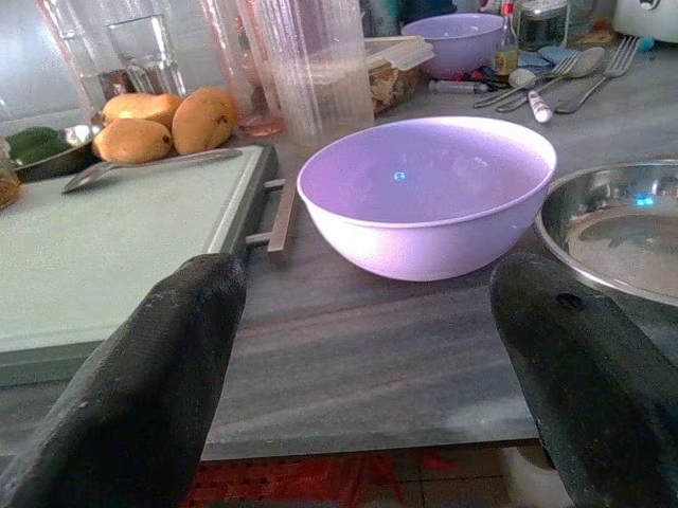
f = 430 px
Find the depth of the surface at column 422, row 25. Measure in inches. Looks like 23.7 inches.
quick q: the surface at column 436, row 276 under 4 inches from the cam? no
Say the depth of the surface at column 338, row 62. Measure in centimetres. That's 38.1 centimetres.
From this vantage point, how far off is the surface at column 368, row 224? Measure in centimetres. Approximately 19.8 centimetres.
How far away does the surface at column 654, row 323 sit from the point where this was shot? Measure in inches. Depth: 7.5 inches.
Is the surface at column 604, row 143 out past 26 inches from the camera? no
